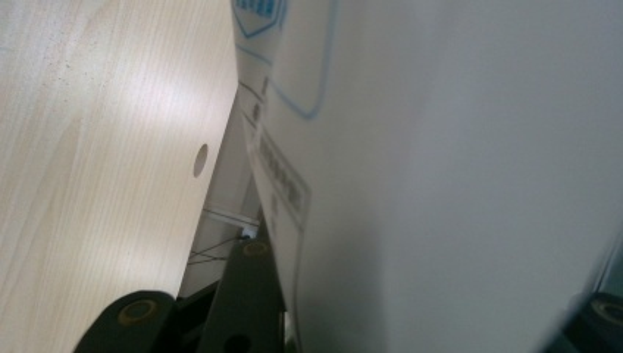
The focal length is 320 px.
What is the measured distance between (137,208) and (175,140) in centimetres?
7.3

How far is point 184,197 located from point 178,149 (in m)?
0.075

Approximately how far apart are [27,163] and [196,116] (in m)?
0.203

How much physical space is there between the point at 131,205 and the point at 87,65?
0.382 feet

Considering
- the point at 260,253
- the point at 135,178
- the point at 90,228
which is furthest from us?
the point at 135,178

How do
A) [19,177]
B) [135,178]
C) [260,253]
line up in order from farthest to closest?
[135,178]
[19,177]
[260,253]

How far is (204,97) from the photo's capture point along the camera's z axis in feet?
1.137

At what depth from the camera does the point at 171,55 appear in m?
0.250

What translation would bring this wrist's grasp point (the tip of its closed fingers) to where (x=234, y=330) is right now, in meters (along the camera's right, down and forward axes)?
(-0.023, 0.020, -0.053)

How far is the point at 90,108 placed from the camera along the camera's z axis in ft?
0.577

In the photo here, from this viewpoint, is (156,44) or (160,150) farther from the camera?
(160,150)

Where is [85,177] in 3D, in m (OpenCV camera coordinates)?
(-0.132, 0.000, 0.186)

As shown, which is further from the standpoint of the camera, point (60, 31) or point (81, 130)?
point (81, 130)

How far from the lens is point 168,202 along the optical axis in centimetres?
31.8

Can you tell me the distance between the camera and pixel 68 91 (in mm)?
158

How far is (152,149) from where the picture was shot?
0.845 feet

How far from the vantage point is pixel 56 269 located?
0.183 m

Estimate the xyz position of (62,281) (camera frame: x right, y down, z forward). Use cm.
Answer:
(-15.1, 6.3, 19.2)

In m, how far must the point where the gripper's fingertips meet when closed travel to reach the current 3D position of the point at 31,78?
0.141

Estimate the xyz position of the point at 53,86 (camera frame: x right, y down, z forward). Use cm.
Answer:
(-12.0, -4.3, 14.8)

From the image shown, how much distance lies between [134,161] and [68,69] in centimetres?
9.1

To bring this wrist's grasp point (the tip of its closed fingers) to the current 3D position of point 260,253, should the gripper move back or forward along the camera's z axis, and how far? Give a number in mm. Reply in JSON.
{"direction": "back", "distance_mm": 30}

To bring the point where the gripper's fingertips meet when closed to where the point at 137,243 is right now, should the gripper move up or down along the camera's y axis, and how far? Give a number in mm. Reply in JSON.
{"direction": "down", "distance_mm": 49}

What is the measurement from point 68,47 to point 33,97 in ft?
0.099

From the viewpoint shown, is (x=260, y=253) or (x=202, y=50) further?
(x=202, y=50)

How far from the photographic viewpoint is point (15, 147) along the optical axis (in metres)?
0.137

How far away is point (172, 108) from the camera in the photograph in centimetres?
27.5
